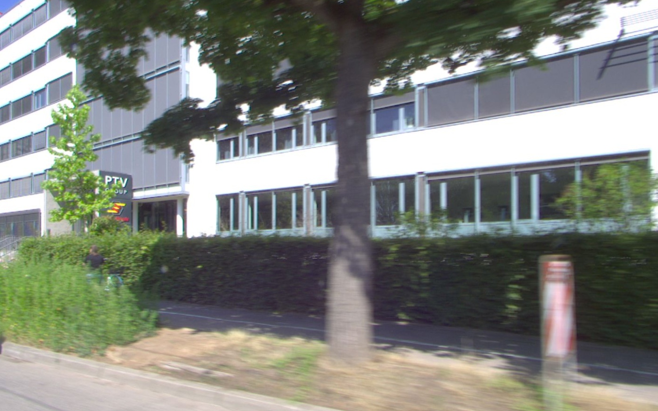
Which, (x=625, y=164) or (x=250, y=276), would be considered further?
(x=625, y=164)

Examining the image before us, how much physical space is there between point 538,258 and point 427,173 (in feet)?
32.1

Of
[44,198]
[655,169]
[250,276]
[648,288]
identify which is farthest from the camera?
[44,198]

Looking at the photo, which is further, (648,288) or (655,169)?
(655,169)

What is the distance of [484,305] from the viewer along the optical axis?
7.74 m

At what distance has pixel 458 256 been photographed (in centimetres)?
794

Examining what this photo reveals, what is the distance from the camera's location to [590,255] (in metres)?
6.88

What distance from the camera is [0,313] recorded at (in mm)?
7877

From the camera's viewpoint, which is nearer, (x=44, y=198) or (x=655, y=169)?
(x=655, y=169)

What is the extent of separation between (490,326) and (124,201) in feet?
75.2

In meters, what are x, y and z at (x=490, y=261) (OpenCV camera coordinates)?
(2.65, 0.89, 7.67)

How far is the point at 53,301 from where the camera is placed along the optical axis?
23.7ft

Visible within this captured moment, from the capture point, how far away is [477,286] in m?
7.82

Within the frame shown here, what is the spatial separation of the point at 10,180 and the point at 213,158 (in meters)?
25.0

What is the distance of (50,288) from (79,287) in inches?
25.2

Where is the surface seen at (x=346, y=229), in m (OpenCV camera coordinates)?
(0.19, 0.26, 5.16)

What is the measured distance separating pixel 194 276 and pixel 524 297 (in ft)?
26.2

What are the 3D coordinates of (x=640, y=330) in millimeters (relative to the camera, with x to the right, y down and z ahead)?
(4396, 1709, 6633)

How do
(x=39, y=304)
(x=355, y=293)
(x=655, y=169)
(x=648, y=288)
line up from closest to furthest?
(x=355, y=293) → (x=648, y=288) → (x=39, y=304) → (x=655, y=169)

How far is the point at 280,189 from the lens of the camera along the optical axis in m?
20.8

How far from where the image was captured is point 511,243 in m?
7.59

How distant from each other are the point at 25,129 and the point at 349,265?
40.2 meters

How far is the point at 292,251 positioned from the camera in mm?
10001
